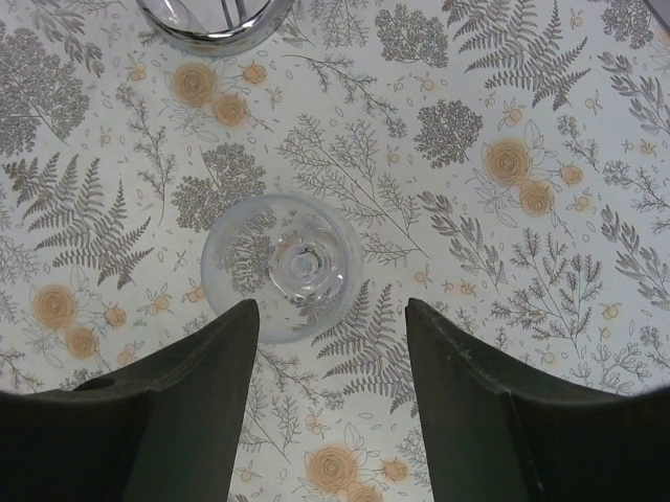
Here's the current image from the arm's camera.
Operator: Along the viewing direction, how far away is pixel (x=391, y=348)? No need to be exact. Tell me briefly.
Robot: Close to 0.36 meters.
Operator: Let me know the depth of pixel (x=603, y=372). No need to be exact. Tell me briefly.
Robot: The depth is 0.36 meters.
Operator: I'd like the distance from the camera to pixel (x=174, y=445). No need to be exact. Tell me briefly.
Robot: Roughly 0.07 meters.
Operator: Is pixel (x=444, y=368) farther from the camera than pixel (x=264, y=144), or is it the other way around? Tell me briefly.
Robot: Pixel (x=264, y=144) is more distant.
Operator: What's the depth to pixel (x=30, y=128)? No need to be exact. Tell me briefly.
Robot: About 0.37 meters from the camera.
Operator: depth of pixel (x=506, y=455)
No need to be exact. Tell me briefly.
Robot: The depth is 0.06 meters.
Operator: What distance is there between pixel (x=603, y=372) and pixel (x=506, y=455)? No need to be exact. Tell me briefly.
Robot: Estimated: 0.37 meters.
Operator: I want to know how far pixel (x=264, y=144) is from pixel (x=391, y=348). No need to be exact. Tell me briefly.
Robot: Approximately 0.21 meters.
